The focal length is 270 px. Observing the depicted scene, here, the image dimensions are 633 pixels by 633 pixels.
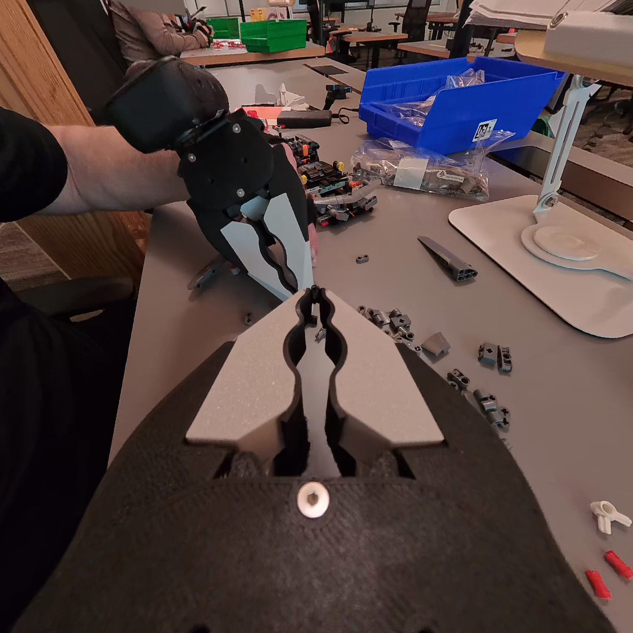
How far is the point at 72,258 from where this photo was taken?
0.587 meters

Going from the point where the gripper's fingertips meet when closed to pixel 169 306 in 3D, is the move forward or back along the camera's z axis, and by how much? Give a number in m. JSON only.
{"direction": "forward", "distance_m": 0.119}

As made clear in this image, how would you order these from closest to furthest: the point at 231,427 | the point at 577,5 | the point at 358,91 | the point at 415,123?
the point at 231,427, the point at 577,5, the point at 415,123, the point at 358,91

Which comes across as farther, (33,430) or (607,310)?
(607,310)

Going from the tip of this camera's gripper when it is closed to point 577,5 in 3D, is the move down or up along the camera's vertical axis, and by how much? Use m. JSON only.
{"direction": "up", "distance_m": 0.255}

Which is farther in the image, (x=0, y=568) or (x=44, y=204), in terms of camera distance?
(x=44, y=204)

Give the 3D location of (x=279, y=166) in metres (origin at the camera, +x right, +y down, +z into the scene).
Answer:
(-0.029, -0.115, 0.203)

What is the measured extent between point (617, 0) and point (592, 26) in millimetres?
15

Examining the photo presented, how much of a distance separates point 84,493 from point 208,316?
0.624 feet

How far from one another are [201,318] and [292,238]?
12.2cm

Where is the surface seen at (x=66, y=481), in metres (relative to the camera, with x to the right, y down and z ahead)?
(-0.214, 0.141, 0.227)

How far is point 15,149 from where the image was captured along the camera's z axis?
0.859ft

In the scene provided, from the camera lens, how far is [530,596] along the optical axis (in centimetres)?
3.9

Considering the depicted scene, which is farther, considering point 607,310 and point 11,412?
point 607,310

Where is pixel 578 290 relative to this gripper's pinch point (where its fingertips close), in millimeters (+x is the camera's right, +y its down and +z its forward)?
(258, -10, 110)

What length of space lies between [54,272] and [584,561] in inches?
87.71

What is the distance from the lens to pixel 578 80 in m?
0.238

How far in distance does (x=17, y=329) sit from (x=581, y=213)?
650 millimetres

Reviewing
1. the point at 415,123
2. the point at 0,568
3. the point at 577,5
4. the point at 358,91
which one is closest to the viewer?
the point at 0,568

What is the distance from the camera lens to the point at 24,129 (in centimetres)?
27.0

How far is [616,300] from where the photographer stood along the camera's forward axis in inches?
9.94

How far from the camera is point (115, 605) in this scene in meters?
0.038

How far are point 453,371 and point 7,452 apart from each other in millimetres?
341

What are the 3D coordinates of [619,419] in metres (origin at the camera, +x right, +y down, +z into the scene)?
(0.214, 0.073, 0.188)

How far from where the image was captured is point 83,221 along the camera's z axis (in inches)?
21.44

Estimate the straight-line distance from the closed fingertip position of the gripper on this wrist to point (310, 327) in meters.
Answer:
0.100

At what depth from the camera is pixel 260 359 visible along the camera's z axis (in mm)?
86
